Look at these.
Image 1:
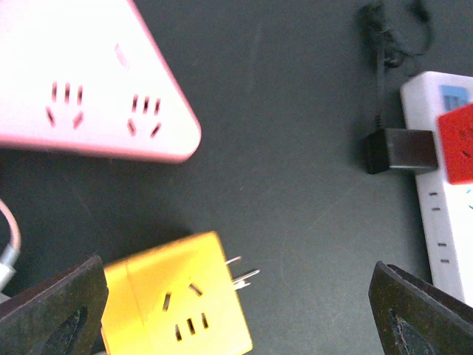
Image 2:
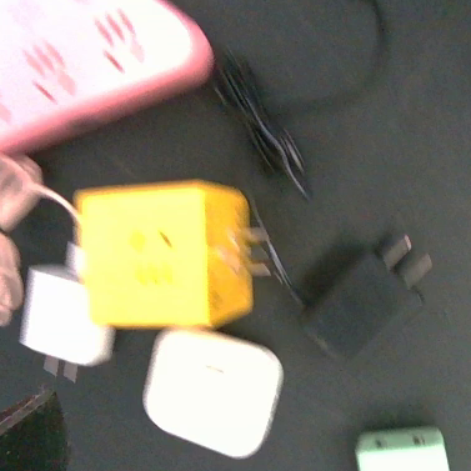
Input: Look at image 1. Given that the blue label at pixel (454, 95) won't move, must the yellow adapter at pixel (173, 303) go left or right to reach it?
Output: right
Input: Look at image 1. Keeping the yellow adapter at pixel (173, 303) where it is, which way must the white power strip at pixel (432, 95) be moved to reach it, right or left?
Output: left
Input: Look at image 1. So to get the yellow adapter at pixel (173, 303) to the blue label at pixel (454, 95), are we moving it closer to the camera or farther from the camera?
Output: farther
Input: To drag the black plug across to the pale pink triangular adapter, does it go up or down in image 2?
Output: up
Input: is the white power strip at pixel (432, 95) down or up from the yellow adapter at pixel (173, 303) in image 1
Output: up
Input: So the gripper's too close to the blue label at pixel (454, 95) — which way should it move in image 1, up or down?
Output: down
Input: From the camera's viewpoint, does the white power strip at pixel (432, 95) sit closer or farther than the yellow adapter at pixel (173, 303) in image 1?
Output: farther
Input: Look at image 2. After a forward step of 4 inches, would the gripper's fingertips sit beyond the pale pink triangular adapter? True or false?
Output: false
